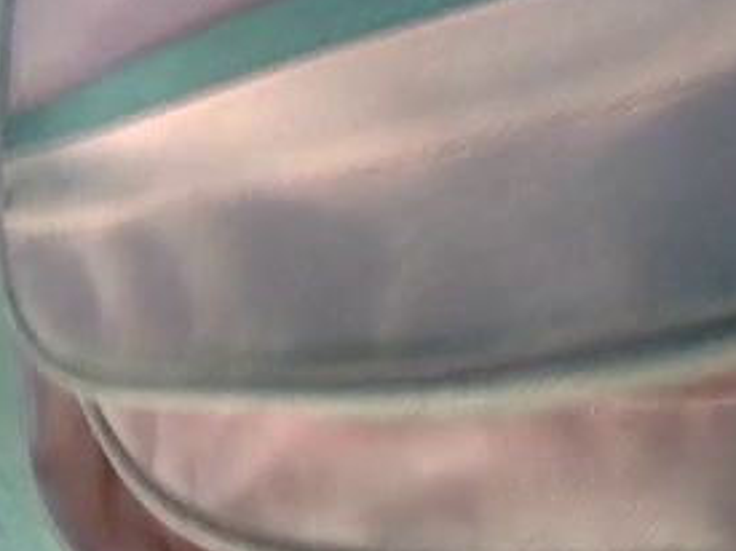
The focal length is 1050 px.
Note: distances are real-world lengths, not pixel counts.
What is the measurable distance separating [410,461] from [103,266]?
0.247 feet

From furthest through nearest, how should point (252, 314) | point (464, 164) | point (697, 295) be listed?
point (252, 314)
point (464, 164)
point (697, 295)

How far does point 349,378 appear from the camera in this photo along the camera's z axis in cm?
16.7

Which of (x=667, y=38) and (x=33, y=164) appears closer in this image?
(x=667, y=38)

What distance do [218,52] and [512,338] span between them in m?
0.074

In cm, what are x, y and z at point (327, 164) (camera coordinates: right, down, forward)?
(-0.7, -1.8, 17.4)

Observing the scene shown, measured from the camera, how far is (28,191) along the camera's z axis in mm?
218

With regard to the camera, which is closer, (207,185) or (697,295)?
(697,295)

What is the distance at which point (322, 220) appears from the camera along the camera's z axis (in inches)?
6.91

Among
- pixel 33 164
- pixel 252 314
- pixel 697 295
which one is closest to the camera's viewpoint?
pixel 697 295

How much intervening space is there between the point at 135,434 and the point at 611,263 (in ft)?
0.383

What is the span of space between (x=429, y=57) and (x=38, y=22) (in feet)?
0.346

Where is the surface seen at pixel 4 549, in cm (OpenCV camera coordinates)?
(-12.8, 9.6, 35.6)

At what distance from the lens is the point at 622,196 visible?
0.474 ft

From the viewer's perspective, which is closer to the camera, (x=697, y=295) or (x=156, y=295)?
(x=697, y=295)

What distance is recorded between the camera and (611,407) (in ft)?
0.489

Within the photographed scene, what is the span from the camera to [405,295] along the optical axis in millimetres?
164

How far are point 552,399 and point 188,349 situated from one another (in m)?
0.071

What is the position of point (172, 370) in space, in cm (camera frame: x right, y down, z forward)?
(-3.6, 1.7, 18.9)

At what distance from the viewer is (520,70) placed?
15.3 cm

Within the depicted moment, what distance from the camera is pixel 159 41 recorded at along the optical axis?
199 mm

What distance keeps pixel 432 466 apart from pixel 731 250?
5.8 centimetres

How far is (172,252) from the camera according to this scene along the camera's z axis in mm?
194
